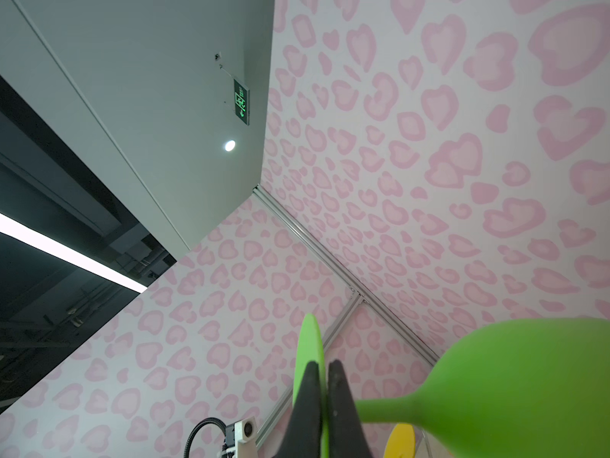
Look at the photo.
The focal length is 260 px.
Q1. What is the distance between the spot at pixel [272, 215] and the spot at pixel [359, 442], measured point to point in metres? Number only.
A1. 0.973

Q2. What is the distance between the spot at pixel [83, 220] and the spot at pixel [253, 384], measured point to point in metres? Number only.
A2. 2.648

Q3. What is the distance between the spot at pixel [278, 401] and the spot at pixel [260, 207], measured point to point in metres? Number only.
A3. 0.625

